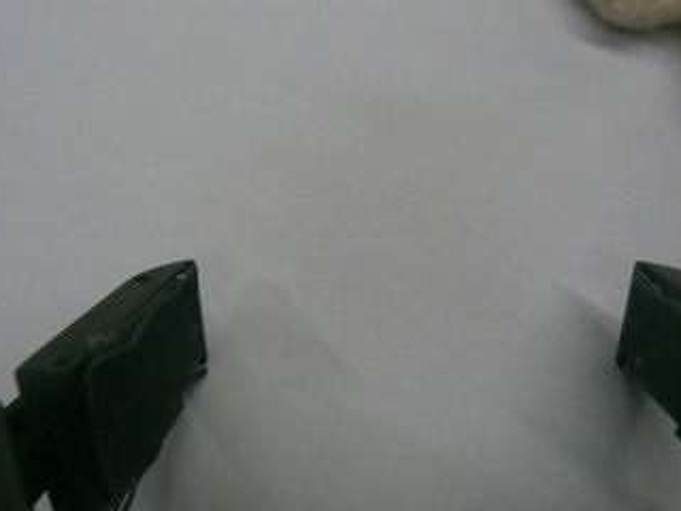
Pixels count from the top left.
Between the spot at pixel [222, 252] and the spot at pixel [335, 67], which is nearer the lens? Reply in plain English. Of the spot at pixel [335, 67] and the spot at pixel [222, 252], the shallower in depth is the spot at pixel [222, 252].
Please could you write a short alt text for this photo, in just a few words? Gripper jaws over a pale surface
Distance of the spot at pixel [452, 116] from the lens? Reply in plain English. The spot at pixel [452, 116] lies at roughly 12.9 centimeters from the camera.
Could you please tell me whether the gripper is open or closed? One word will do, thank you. Open
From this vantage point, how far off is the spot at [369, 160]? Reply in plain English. The spot at [369, 160] has a depth from the camera of 12.3 centimeters.
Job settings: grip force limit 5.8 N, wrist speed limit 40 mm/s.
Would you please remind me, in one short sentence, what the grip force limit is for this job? The grip force limit is 5.8 N.
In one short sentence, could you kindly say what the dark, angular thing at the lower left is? It is one of the gripper's jaws.
